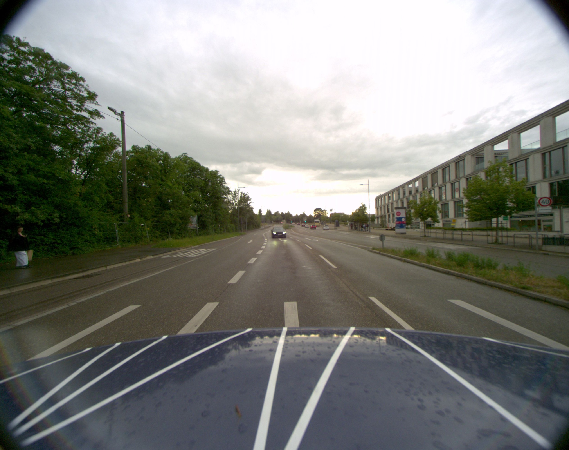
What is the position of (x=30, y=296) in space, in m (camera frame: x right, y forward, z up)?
(-7.32, 5.74, -1.97)

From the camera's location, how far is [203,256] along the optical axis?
1239cm

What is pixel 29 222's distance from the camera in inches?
380

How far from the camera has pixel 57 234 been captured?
11.6 metres

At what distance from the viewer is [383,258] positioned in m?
9.58

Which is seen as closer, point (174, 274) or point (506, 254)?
point (174, 274)

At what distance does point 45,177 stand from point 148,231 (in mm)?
8514

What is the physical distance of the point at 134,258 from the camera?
11249 millimetres

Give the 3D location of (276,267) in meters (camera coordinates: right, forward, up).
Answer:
(-0.36, 7.99, -1.63)

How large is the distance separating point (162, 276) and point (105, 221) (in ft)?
38.1

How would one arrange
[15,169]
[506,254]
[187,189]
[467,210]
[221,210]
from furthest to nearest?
[221,210], [187,189], [467,210], [506,254], [15,169]

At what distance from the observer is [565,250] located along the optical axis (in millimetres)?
10869

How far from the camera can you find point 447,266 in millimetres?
6564

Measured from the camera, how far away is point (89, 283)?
22.2 feet

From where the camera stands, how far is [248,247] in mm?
16058

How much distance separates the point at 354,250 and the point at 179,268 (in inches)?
380

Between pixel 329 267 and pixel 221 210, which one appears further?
pixel 221 210

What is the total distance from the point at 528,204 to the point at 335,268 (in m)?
17.3

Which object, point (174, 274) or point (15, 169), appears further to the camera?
point (15, 169)

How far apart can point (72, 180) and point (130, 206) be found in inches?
442

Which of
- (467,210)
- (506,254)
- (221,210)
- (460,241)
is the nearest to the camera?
(506,254)

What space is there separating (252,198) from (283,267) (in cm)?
5891

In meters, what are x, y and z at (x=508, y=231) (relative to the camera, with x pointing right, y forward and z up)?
(23.73, 21.23, -0.43)
